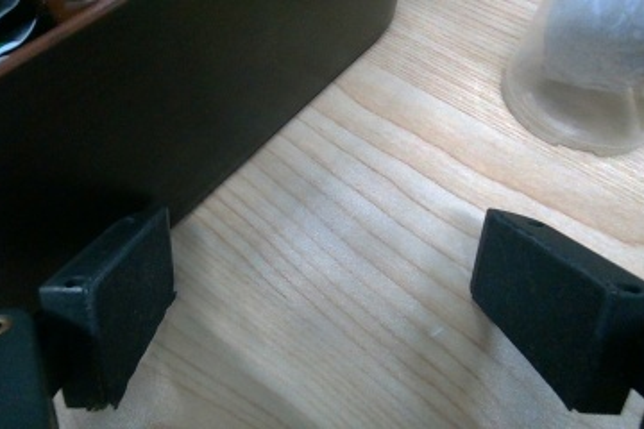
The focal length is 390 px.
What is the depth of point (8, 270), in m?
0.07
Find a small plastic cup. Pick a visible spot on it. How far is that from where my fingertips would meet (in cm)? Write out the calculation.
Where the fingertips would meet: at (314, 236), depth ≈ 11.2 cm
Small plastic cup: at (591, 111), depth ≈ 12.3 cm
Ahead = object depth - fingertip depth = 12.3 - 11.2 = 1.1 cm
Right of the fingertips ≈ 8.9 cm
Down from the fingertips ≈ -3.9 cm
Straight-line distance = √(ahead² + right² + down²) = √(1.1² + 8.9² + (-3.9)²) = 9.8 cm
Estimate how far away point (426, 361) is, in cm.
9.3
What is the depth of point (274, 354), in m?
0.09
